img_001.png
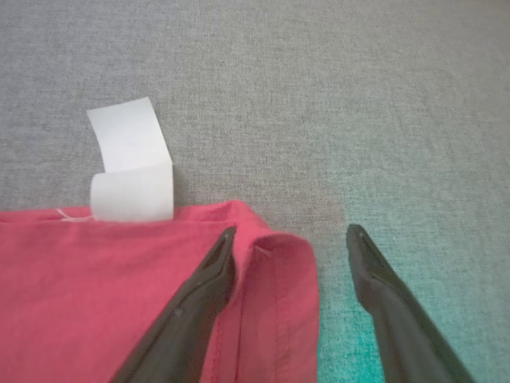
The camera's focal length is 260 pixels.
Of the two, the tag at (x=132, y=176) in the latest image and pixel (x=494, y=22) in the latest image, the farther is pixel (x=494, y=22) in the latest image.
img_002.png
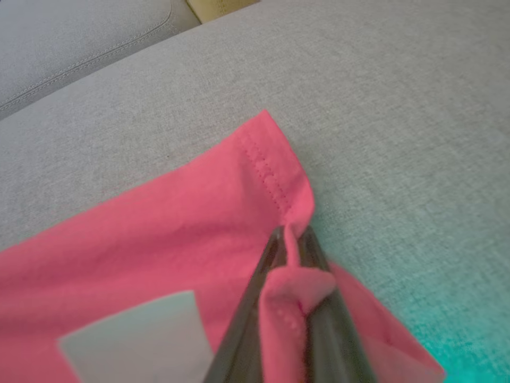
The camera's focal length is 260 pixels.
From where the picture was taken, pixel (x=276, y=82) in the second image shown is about 16 cm away.
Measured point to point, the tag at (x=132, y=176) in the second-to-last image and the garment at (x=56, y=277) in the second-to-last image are 4 cm apart.
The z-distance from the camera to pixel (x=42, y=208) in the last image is 15 cm.
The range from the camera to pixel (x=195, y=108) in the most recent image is 17 cm.
